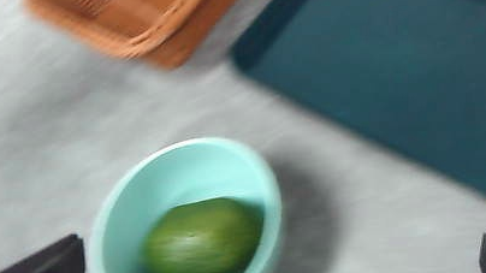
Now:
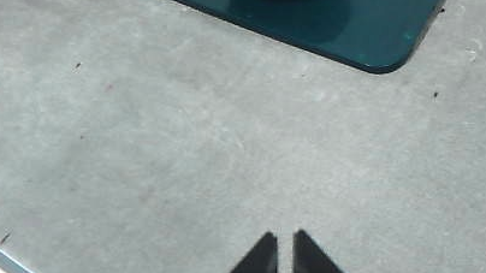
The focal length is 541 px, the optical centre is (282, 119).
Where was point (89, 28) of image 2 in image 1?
[171, 119]
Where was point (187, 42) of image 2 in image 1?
[271, 143]
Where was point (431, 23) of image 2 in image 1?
out of view
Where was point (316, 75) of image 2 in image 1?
[421, 198]
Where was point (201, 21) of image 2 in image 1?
[288, 116]
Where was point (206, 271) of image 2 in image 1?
out of view
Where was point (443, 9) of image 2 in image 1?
out of view
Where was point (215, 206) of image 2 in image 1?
out of view
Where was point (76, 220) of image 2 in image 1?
out of view
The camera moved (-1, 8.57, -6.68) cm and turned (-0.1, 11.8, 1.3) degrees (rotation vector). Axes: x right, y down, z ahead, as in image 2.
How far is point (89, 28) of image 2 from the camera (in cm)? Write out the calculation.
Same point in image 1: (171, 119)
Lens distortion: small
Corrected for the turn = (171, 119) rotated by (0.1, -11.8, -1.3) degrees = (48, 122)
Parallax in y = 122 - 28 = 94 px
Pixels from centre = 122 - 119 = 3 px
Depth = (focal length * move down - pixels from centre * move ahead) / parallax = (541 * 8.57 - 3 * (-6.68)) / 94 = (4636.37 - (-20.04)) / 94 = 4656.41 / 94 = 49.5 cm
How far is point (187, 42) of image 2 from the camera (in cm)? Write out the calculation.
Same point in image 1: (271, 143)
Lens distortion: small
Corrected for the turn = (271, 143) rotated by (0.1, -11.8, -1.3) degrees = (158, 144)
Parallax in y = 144 - 42 = 102 px
Pixels from centre = 144 - 119 = 25 px
Depth = (focal length * move down - pixels from centre * move ahead) / parallax = (541 * 8.57 - 25 * (-6.68)) / 102 = (4636.37 - (-167)) / 102 = 4803.37 / 102 = 47.1 cm
